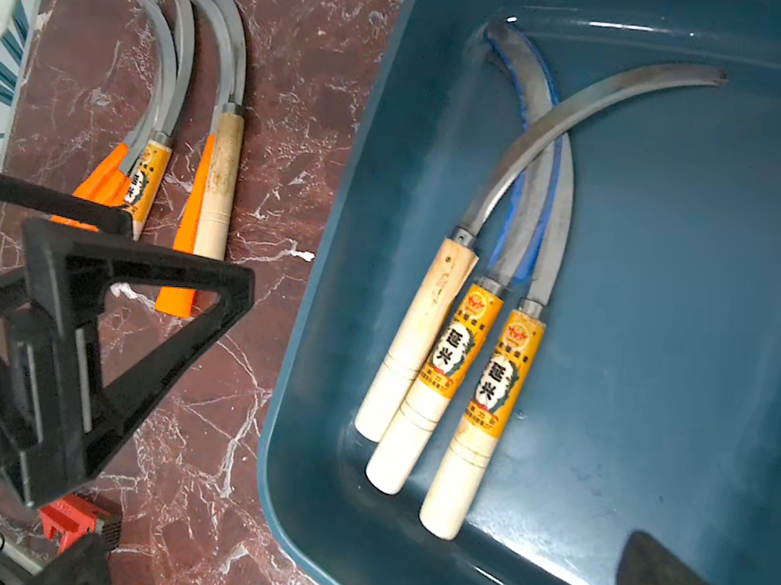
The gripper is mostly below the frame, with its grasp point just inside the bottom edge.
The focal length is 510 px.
(1) Determine the axial distance between the fingertips and the dark teal storage box at 776,198.
[A] 0.189 metres [B] 0.486 metres [C] 0.118 metres [D] 0.303 metres
Solution: A
(2) For the dark teal storage box at 776,198, give the up-or-down offset from the gripper's boresight in the wrist image.
Solution: 0.001 metres up
(3) Is the dark teal storage box at 776,198 located at the right of the gripper, in this picture?
[A] Yes [B] No
Solution: A
